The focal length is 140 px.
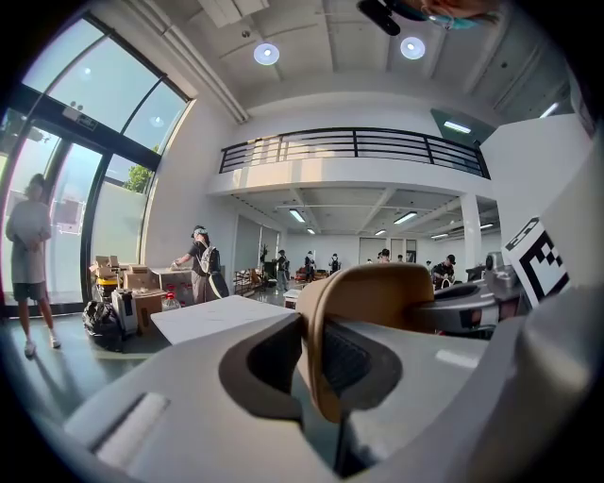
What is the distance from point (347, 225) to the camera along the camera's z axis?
528.7 centimetres

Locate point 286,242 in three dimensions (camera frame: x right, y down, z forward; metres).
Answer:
(-0.696, -0.040, 5.577)

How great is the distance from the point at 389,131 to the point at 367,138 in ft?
1.527

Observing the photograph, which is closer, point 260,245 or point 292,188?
point 292,188

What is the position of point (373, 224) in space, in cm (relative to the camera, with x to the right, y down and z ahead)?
(250.0, -72.2, 484.0)

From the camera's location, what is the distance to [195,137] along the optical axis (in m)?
2.122

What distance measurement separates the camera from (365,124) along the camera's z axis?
7.275 ft

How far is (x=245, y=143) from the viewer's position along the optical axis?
2730 millimetres

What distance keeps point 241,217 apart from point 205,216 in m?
1.414

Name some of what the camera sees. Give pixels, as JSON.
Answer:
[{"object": "container", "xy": [377, 292]}]

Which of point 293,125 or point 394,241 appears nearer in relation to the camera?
point 293,125

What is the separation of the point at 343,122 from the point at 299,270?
456.1cm

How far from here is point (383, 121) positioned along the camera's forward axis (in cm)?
213.4

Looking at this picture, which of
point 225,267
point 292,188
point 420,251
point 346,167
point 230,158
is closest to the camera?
point 346,167

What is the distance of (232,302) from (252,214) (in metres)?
3.952

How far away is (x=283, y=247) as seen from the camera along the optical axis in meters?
5.495

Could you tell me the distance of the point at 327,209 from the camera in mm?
4194

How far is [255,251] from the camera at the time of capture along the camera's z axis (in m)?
4.929
